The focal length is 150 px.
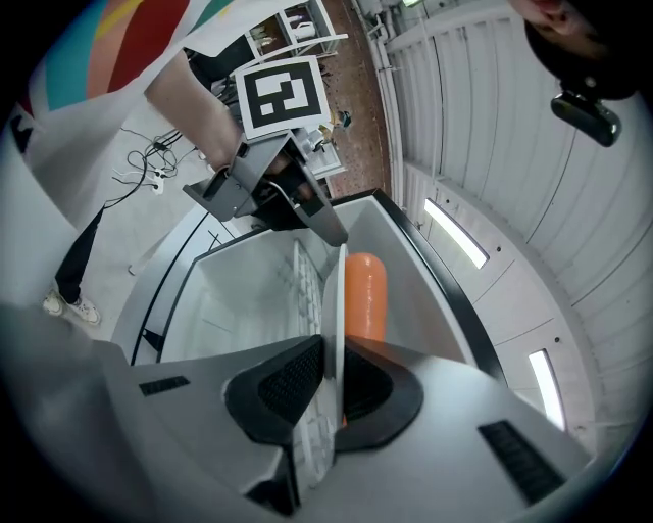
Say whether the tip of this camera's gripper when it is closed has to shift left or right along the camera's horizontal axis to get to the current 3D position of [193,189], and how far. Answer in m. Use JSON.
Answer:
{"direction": "left", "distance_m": 0.137}

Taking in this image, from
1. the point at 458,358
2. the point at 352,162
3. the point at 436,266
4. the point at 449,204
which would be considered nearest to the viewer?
the point at 458,358

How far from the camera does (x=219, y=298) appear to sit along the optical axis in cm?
34.5

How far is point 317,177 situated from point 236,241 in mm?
1748

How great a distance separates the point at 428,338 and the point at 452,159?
246.9 centimetres

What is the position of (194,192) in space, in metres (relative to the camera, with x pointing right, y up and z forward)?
(-0.142, 0.073, 0.125)

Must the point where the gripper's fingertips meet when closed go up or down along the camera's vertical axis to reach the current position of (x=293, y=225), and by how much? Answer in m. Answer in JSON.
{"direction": "up", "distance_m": 0.099}

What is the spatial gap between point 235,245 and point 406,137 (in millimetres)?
3311

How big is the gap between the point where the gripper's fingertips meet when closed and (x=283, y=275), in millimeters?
256

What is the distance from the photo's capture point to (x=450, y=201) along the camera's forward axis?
182.7 cm

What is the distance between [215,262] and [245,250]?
8.7 centimetres

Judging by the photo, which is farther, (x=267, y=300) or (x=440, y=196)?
(x=440, y=196)

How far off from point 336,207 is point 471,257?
193.1 centimetres

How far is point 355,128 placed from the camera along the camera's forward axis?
6.864ft

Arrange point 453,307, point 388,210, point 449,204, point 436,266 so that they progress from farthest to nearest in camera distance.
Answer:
point 449,204
point 388,210
point 436,266
point 453,307

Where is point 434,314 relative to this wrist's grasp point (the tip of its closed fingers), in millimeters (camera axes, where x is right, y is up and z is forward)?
(114, 0, 27)

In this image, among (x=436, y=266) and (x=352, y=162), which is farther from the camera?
(x=352, y=162)

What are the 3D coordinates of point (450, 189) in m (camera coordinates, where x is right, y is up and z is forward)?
(1.563, 0.918, 1.553)

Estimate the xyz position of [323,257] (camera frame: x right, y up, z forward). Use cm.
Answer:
(-0.9, 0.8, 33.5)

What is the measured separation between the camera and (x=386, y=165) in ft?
8.619

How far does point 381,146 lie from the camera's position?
7.698ft

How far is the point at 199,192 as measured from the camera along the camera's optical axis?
0.130 m

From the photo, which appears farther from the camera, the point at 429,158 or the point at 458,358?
the point at 429,158

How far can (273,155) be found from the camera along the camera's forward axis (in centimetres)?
10.9

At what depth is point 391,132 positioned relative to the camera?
6.562 ft

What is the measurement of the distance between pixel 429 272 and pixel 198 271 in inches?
17.50

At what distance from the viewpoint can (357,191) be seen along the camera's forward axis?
297.9 cm
